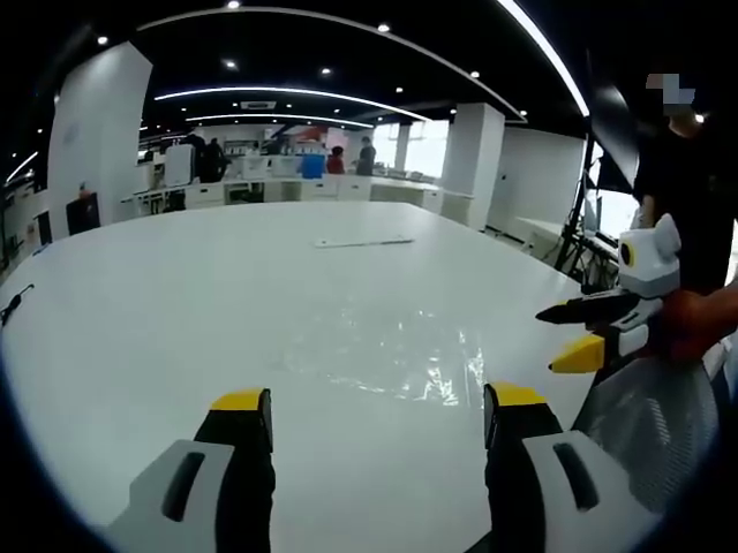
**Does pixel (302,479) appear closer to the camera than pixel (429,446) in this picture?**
yes

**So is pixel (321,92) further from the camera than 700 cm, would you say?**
no

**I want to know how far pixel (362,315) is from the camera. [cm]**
35.1

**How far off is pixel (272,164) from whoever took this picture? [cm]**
213.7

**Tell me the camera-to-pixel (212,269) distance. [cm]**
40.4

